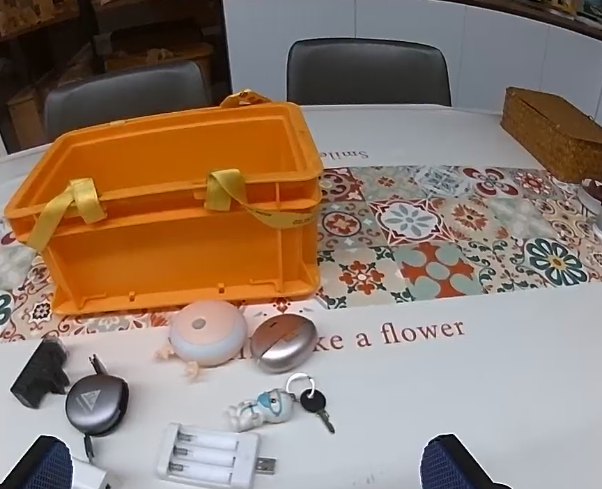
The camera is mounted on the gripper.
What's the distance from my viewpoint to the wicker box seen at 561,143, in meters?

0.661 m

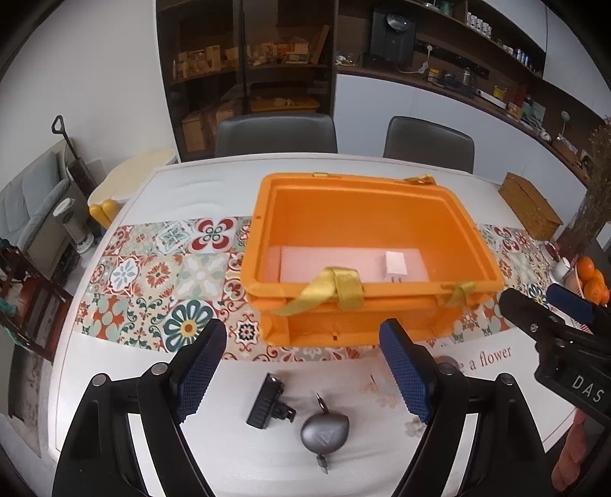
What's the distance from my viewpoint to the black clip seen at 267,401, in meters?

0.233 m

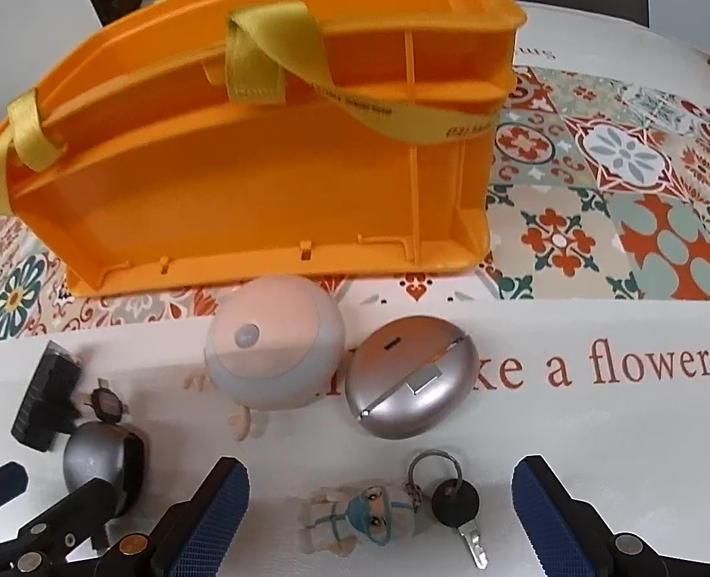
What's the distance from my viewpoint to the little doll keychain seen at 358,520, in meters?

0.139 m

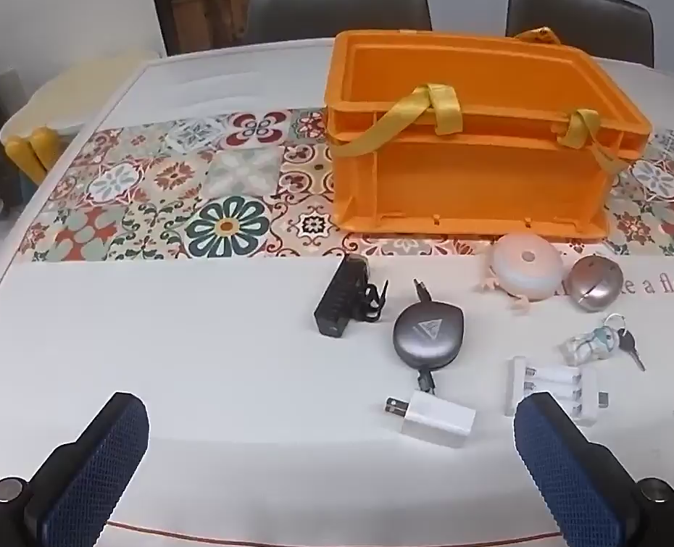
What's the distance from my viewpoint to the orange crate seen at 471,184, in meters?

0.391 m

